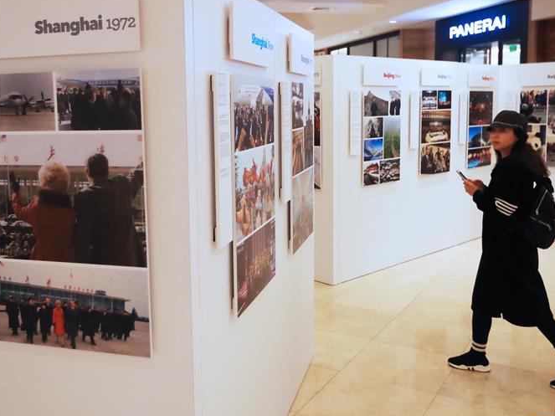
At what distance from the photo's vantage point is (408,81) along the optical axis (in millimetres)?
7502

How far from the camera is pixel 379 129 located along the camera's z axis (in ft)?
23.4

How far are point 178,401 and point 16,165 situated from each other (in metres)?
1.17

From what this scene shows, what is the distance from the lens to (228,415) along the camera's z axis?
9.08 ft

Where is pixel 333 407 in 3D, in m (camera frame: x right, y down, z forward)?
(0.38, 1.36, 4.04)

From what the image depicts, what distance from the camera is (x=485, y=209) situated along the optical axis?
424 centimetres

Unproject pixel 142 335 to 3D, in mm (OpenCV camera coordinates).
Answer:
(-542, 512, 2385)

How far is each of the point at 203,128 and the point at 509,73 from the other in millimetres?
7875

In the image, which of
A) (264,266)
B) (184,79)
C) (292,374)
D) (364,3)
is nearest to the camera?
(184,79)

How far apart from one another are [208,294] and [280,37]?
1.72 meters

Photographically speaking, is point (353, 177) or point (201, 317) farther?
point (353, 177)

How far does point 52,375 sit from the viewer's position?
258cm

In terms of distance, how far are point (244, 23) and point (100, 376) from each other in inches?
67.2

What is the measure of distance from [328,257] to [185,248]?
467cm

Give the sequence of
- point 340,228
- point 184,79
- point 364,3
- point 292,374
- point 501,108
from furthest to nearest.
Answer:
point 364,3
point 501,108
point 340,228
point 292,374
point 184,79

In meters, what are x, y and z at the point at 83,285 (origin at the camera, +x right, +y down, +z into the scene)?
(-0.79, 0.31, 2.40)

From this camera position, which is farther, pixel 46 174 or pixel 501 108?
pixel 501 108

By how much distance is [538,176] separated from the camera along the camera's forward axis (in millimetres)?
4072

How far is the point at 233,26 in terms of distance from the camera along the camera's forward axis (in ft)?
8.59

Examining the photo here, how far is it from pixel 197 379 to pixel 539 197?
2.83 metres

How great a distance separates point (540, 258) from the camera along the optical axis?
791 cm

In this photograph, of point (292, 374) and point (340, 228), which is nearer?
point (292, 374)

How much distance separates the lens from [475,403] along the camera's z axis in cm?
411
